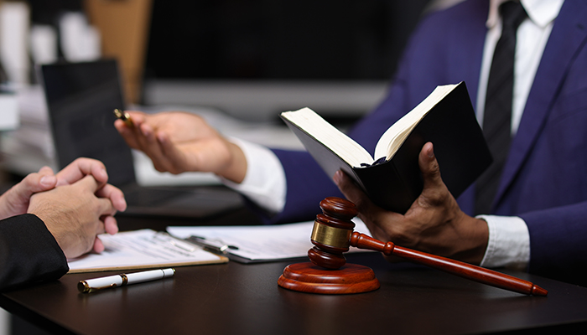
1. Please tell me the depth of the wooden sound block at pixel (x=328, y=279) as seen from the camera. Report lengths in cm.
The depth is 82.2 cm.
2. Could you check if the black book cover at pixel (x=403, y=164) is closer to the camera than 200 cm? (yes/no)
yes
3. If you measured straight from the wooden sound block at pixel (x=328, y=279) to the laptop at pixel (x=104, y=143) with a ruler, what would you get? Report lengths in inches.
Looks like 31.4 in.
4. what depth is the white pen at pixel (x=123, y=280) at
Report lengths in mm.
Close to 815 mm.
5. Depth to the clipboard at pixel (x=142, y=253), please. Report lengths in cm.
Around 95.2 cm.
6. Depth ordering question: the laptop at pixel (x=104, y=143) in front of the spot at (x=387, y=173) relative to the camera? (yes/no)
no
